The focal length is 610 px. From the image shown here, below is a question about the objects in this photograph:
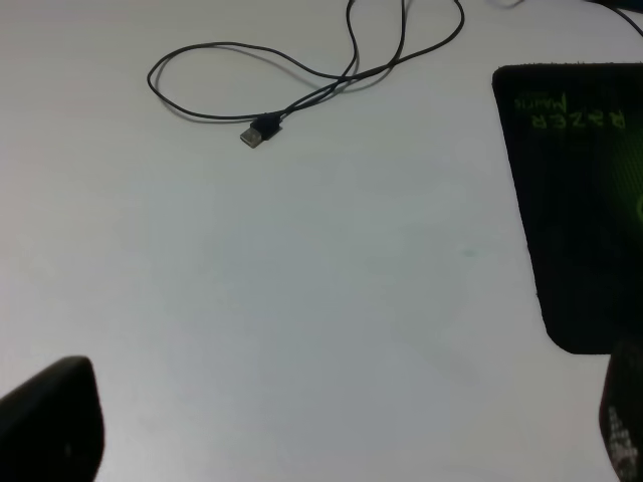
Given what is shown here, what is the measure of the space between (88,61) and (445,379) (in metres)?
0.371

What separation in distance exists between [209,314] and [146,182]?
117 millimetres

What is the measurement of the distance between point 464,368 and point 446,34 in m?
0.297

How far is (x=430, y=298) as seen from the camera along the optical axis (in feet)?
1.280

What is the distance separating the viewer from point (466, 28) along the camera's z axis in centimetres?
52.6

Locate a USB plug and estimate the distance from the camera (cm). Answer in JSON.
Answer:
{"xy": [256, 132], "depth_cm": 45.6}

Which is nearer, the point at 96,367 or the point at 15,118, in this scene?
the point at 96,367

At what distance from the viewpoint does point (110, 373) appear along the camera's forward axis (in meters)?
0.361

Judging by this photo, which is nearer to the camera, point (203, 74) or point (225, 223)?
point (225, 223)

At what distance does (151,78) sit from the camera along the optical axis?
1.599 ft

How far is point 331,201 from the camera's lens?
0.428 metres

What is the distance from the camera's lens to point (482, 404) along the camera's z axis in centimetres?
35.5

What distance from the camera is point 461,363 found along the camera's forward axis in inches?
14.48

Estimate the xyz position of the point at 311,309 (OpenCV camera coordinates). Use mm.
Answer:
(-10, 41, 384)

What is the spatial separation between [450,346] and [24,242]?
28.5cm

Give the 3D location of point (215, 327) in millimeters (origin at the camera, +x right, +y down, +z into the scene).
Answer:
(-69, 52, 377)

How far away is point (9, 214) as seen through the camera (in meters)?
0.419

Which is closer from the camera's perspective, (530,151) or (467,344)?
(467,344)
